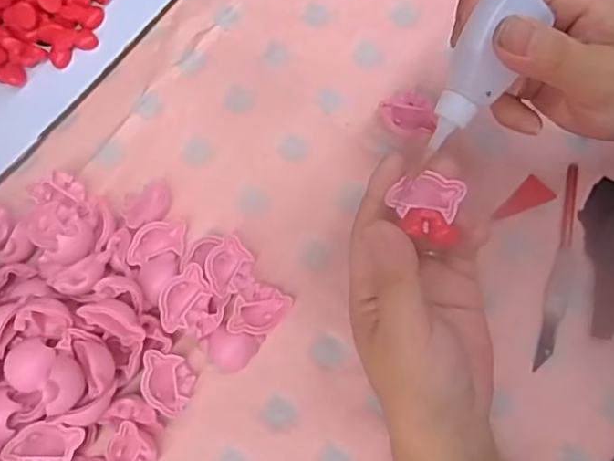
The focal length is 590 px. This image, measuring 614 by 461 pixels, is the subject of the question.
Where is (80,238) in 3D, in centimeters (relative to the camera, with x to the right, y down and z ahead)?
(-12.8, 0.4, 33.7)

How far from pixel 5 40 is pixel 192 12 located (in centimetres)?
11.7

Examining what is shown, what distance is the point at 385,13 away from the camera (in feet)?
1.25

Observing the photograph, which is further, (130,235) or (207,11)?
(207,11)

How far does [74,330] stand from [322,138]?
0.18m

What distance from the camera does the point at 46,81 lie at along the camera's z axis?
0.37m

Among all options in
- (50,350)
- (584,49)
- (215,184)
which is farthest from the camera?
(215,184)

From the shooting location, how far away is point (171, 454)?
341mm

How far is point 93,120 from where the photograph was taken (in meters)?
0.38

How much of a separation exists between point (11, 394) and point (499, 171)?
0.30 meters

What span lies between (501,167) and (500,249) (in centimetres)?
4.9

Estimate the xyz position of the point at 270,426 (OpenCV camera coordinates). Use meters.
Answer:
(-0.020, 0.110, 0.340)

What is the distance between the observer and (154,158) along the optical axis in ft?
1.22

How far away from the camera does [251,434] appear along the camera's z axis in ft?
1.12

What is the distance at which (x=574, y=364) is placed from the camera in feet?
1.10

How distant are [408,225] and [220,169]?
0.15 meters

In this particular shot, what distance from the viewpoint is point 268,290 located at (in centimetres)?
34.4

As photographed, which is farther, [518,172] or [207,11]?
[207,11]

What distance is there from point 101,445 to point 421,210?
0.23 m

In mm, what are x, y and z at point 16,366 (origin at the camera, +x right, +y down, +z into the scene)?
(-151, 70, 315)

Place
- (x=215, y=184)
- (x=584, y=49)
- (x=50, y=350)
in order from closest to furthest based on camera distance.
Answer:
(x=584, y=49) → (x=50, y=350) → (x=215, y=184)

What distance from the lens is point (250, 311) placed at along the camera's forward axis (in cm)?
34.4

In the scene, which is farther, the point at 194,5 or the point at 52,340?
the point at 194,5
